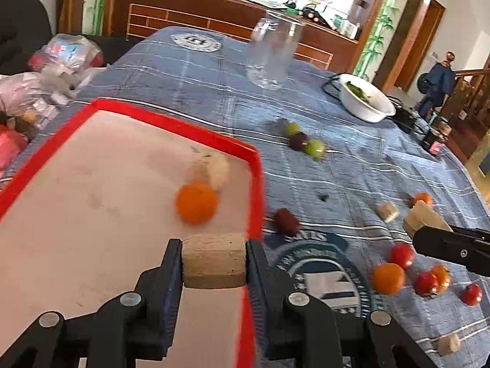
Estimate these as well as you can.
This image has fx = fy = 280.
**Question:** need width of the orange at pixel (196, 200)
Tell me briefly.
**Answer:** About 4 cm across.

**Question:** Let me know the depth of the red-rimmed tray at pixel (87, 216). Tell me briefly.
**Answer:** About 21 cm from the camera.

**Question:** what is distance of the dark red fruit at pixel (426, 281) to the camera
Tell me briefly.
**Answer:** 22 cm or so.

